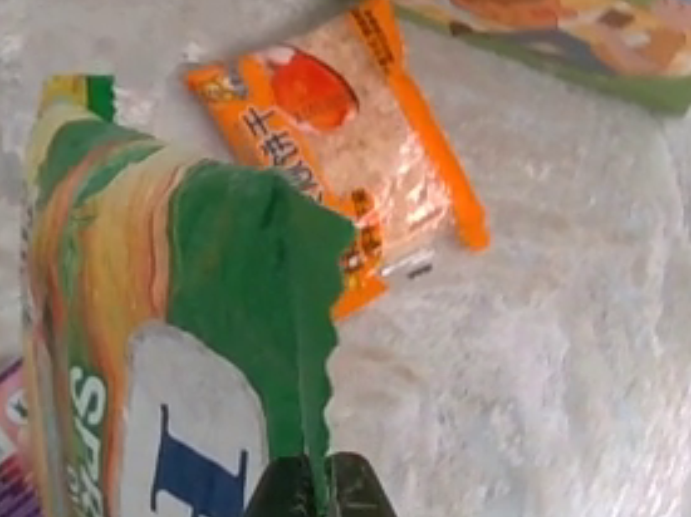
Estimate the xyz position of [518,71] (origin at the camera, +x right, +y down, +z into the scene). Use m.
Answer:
(0.067, -0.072, 0.377)

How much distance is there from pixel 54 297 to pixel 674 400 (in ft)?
0.864

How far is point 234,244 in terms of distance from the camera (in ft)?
0.334

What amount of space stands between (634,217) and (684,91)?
1.96 inches

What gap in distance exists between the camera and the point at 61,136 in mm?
172

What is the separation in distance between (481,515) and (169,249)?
0.241 m

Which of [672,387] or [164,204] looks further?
[672,387]

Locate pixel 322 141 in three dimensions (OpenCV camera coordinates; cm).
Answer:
(-0.8, -3.9, 32.9)

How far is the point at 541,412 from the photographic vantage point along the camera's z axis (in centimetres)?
34.5

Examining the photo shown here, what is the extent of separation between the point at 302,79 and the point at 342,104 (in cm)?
1.6

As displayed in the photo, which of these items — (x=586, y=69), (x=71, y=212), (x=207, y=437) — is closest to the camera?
(x=207, y=437)

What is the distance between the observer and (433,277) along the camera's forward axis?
0.348 metres

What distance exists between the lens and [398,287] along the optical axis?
0.344 meters

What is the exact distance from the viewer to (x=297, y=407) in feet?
0.313

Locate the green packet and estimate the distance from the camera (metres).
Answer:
[164, 392], 0.123 metres

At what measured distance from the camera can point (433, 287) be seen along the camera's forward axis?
0.347 meters

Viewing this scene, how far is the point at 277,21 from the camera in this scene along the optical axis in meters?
0.359

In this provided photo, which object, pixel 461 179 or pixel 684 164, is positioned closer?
pixel 461 179
